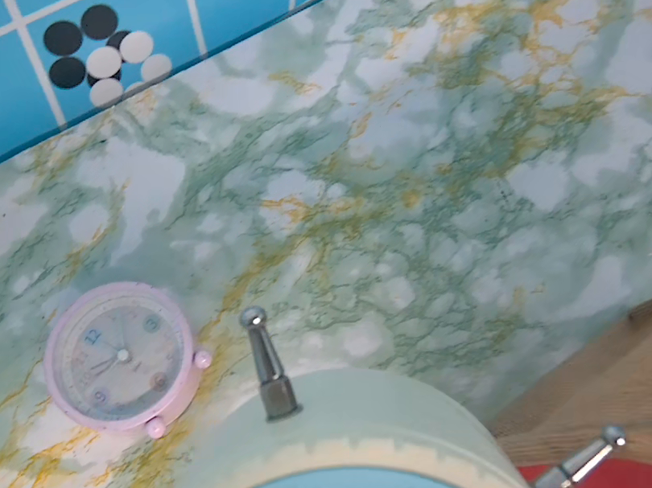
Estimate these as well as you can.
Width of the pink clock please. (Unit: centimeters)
Just about 9.0 cm.
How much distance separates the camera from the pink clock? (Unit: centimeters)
It's about 32.4 cm away.
